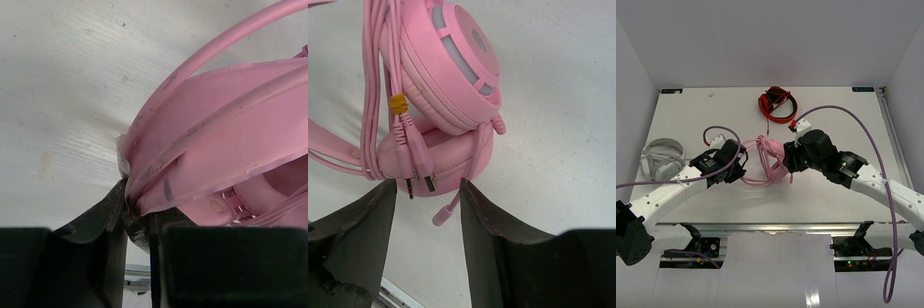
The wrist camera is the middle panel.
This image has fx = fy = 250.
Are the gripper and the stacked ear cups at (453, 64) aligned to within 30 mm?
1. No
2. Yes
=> 1. No
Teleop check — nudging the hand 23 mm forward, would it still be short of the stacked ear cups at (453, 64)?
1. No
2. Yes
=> 2. Yes
